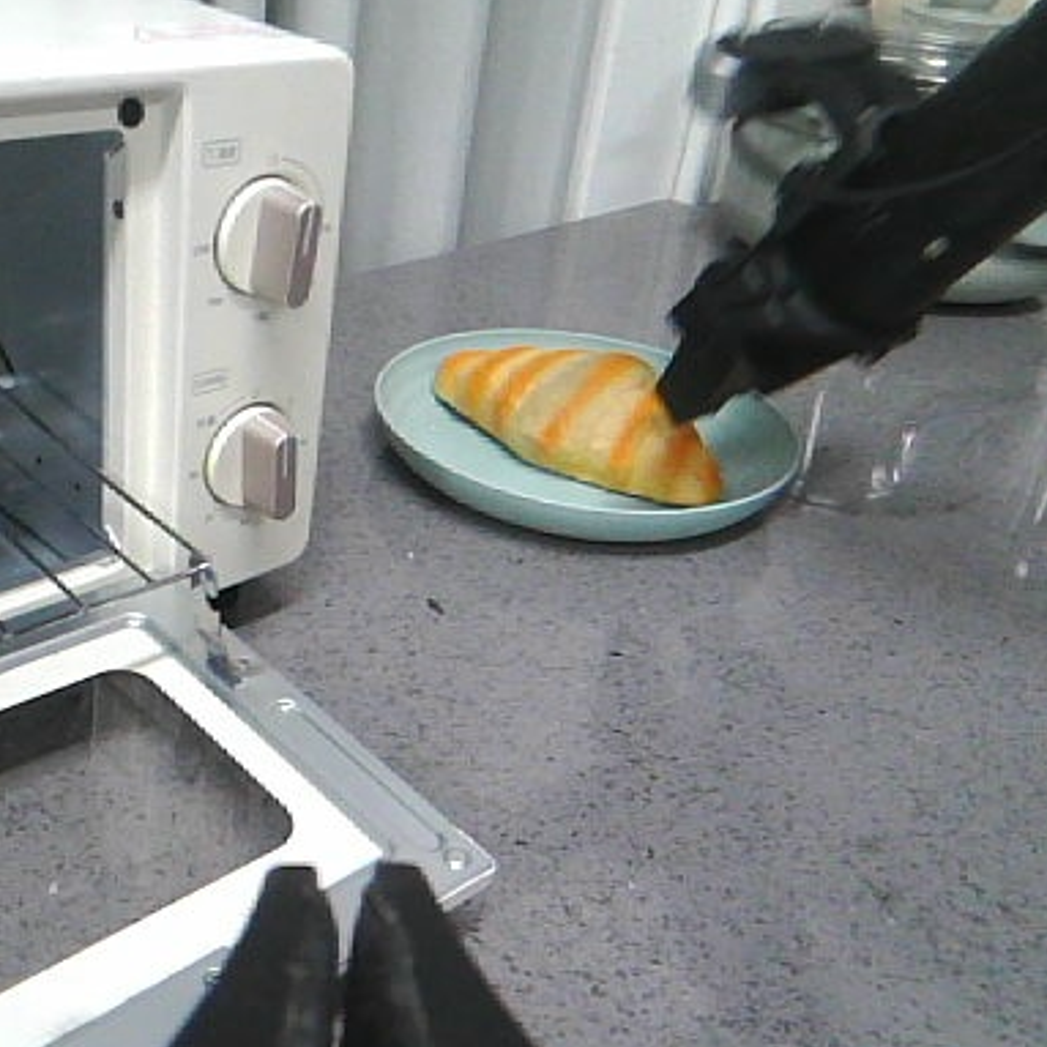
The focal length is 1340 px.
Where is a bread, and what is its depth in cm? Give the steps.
Location: (580, 414)
Endpoints: (567, 473), (604, 350)
Apparent span = √((604 − 567)² + (473 − 350)²) = 128 px
True span ≈ 6.2 cm
Depth = focal length × true span / apparent span = 1340 × 6.2 / 128 = 64.9 cm
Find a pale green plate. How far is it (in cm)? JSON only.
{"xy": [466, 463], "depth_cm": 62.1}
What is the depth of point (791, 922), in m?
0.40
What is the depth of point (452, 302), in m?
0.81
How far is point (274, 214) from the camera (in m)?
0.40
